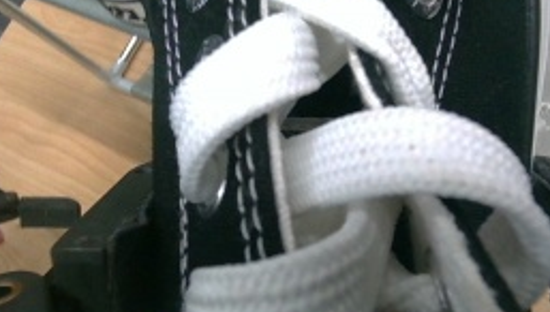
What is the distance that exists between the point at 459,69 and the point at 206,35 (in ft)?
0.13

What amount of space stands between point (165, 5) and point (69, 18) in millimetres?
506

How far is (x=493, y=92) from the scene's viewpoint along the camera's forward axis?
2.81 inches

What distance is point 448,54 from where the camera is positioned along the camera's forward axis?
0.07m

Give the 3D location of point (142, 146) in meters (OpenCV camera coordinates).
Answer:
(-0.118, -0.009, 0.433)

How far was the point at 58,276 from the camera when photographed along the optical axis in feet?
0.21

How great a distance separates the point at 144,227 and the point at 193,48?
2.8 centimetres

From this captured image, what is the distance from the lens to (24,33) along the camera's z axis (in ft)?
1.73

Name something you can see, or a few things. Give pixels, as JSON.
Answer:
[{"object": "white laces", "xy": [337, 210]}]

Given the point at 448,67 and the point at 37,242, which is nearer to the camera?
the point at 448,67

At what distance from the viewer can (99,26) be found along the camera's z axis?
0.49m

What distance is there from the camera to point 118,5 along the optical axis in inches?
7.29

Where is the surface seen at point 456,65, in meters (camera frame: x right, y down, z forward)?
(0.029, -0.014, 0.071)

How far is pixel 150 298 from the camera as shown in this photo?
0.238 ft

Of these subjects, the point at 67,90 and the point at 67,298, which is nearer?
the point at 67,298

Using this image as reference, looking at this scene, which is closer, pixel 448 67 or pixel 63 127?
pixel 448 67

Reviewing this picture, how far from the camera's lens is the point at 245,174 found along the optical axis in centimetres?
5.8
